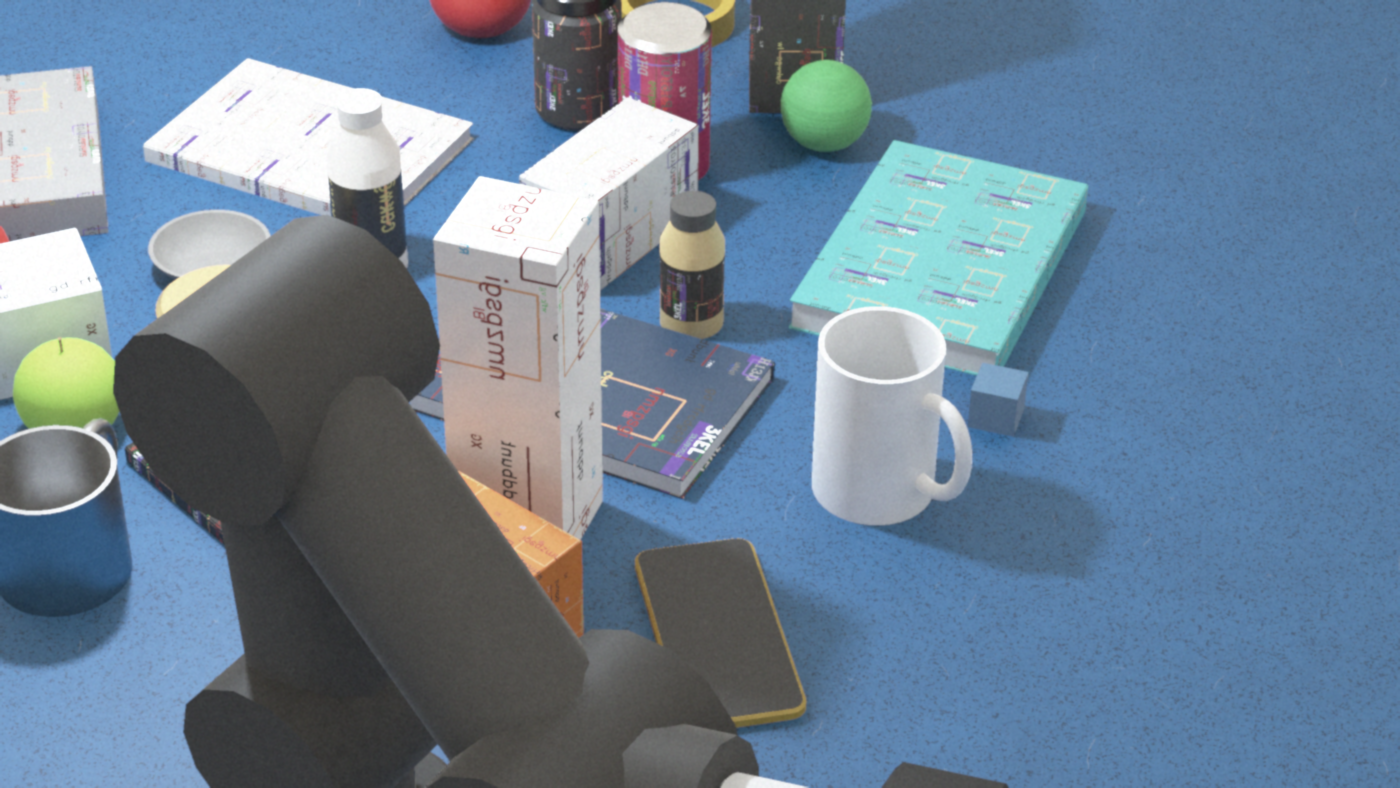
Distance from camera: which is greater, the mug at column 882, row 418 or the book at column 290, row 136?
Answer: the book
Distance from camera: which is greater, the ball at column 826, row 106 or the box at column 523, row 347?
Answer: the ball
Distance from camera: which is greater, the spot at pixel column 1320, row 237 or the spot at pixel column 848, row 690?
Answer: the spot at pixel column 1320, row 237
